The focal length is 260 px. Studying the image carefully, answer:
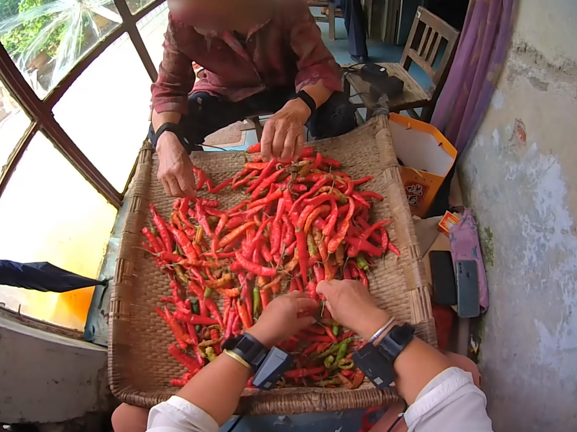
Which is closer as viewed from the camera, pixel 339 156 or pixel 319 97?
pixel 319 97

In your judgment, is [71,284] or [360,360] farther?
[71,284]

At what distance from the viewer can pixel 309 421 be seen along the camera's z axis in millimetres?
607

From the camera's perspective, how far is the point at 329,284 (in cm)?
42.5

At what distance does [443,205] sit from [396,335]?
2.745ft

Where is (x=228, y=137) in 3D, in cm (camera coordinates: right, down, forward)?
(-27.9, -37.6, 119.4)

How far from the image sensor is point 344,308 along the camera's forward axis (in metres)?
0.383

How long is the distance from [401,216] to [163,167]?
49.3cm

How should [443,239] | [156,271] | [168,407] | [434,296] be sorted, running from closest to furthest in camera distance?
[168,407] < [156,271] < [434,296] < [443,239]

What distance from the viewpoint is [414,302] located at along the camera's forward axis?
0.400m

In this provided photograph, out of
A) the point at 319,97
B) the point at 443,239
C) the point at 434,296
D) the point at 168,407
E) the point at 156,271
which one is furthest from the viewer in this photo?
the point at 443,239

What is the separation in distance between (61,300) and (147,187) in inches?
24.21

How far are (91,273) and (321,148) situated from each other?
990 mm

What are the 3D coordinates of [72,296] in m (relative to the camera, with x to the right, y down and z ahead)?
(-0.810, 0.305, 0.708)

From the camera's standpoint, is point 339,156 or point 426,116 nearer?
point 339,156

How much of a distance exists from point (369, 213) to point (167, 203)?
0.474 metres

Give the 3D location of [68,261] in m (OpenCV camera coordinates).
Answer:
(-0.831, 0.169, 0.729)

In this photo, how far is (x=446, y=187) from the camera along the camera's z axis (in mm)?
904

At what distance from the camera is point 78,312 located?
72.2 cm

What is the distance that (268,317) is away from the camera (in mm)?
407

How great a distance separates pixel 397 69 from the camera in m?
0.898

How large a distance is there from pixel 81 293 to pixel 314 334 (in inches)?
35.43

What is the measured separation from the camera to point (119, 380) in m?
0.320
